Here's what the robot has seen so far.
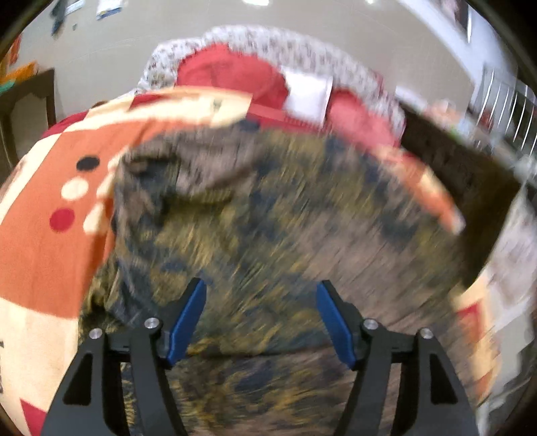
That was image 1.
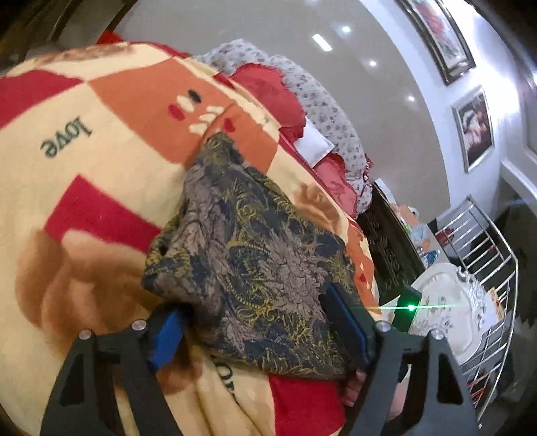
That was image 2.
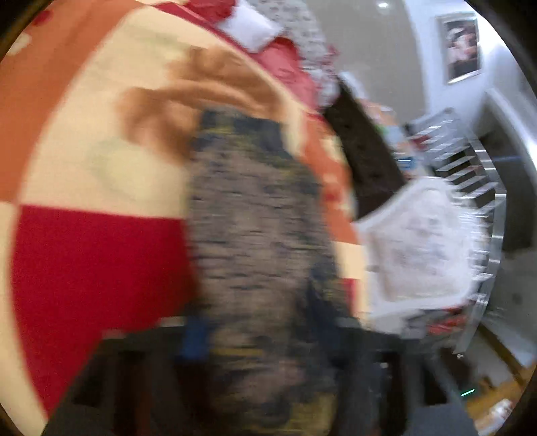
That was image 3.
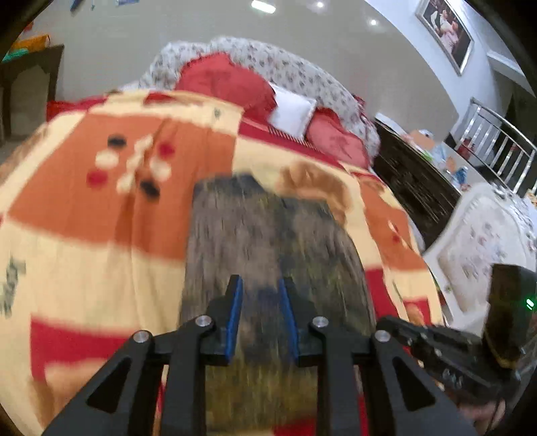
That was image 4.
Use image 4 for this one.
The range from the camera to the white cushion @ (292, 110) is 77 centimetres.
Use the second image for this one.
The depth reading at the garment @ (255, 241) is 22 centimetres.
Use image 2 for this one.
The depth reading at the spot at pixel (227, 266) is 19 centimetres.
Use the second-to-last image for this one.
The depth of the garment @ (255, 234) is 12 centimetres.
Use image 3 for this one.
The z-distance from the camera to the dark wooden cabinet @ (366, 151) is 99 centimetres.
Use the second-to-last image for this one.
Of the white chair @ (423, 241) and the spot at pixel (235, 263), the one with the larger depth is the white chair @ (423, 241).
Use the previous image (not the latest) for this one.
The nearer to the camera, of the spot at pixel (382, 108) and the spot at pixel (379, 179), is the spot at pixel (379, 179).
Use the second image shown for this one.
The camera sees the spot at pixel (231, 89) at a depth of 42 centimetres.
